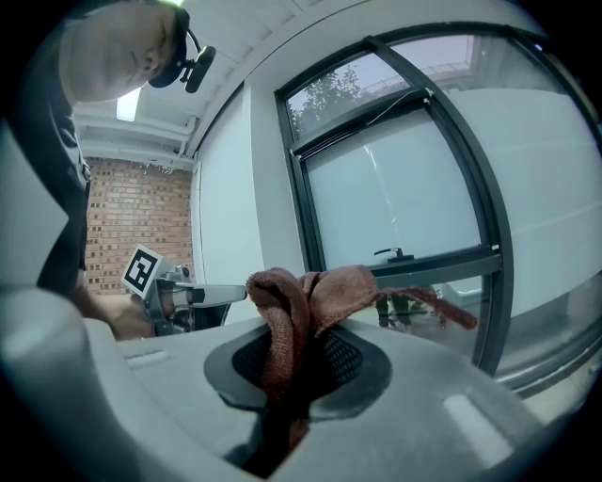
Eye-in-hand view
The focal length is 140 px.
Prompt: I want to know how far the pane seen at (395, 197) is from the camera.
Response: 0.584 meters

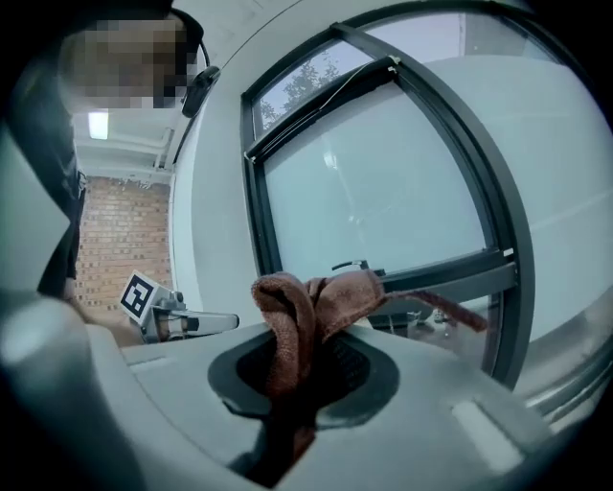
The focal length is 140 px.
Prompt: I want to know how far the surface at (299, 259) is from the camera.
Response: 0.623 meters

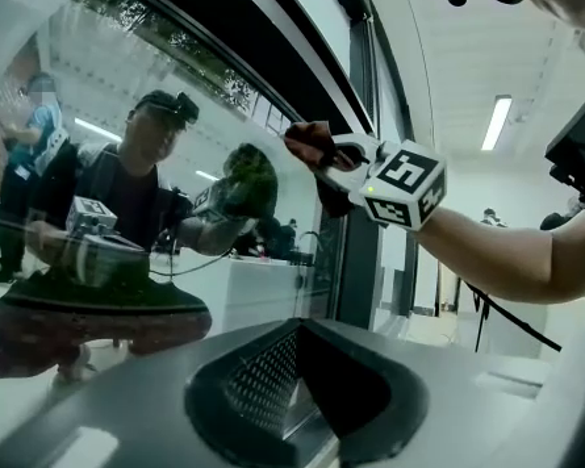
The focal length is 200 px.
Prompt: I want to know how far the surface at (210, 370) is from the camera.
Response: 0.059 meters

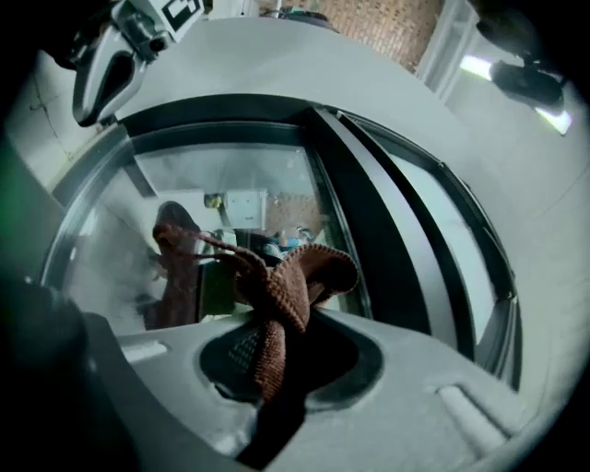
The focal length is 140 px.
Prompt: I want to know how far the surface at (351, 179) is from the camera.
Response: 0.216 meters

